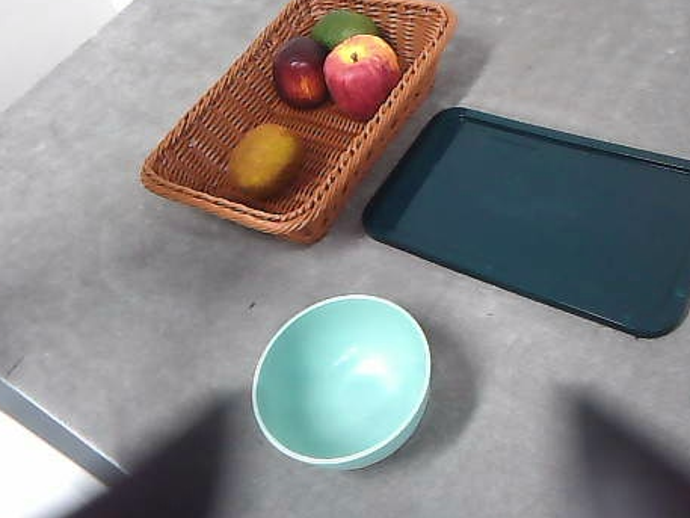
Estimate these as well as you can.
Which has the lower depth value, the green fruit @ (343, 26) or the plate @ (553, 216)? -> the plate
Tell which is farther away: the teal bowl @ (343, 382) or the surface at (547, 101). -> the surface at (547, 101)
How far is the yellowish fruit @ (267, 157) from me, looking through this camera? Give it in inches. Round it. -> 24 inches
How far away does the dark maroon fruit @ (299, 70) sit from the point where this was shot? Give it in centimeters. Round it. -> 65 centimeters
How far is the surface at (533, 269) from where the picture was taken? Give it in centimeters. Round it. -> 51 centimeters
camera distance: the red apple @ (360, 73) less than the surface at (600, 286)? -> no
